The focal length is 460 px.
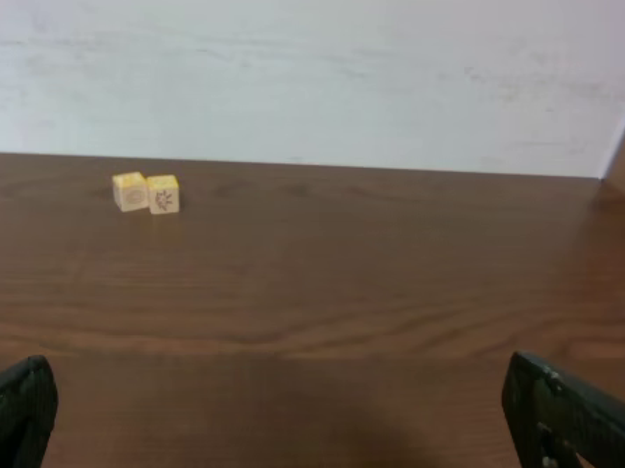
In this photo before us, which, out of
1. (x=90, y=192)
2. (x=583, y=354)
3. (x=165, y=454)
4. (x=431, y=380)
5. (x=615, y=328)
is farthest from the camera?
(x=90, y=192)

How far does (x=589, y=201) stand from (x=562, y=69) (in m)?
0.17

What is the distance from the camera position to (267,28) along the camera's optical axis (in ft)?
1.69

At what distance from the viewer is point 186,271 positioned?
1.265 feet

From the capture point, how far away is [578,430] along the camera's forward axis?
3.06 inches

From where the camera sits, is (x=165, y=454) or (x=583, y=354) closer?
(x=165, y=454)

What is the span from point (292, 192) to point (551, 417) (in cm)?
46.5

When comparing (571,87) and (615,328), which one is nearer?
(615,328)

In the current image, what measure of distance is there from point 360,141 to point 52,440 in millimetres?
481

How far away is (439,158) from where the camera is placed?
63.5 centimetres

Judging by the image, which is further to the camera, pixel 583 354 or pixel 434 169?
pixel 434 169

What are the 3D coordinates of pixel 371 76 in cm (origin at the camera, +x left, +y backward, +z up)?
(-7.1, -56.2, 19.4)

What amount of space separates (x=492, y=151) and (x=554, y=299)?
287 millimetres

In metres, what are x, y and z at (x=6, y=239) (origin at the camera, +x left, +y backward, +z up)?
(0.283, -0.392, -0.005)

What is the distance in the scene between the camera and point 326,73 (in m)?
0.55

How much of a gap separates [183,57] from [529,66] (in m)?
0.42

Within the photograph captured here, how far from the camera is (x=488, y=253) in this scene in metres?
0.47

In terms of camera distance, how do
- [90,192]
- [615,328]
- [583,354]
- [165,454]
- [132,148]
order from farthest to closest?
[132,148], [90,192], [615,328], [583,354], [165,454]

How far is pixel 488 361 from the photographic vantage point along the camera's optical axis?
1.106 feet

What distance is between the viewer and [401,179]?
603 millimetres

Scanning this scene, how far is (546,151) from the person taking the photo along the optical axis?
651mm

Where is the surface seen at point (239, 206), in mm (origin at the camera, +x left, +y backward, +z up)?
(81, -496, 31)

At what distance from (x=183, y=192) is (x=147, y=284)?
0.550ft
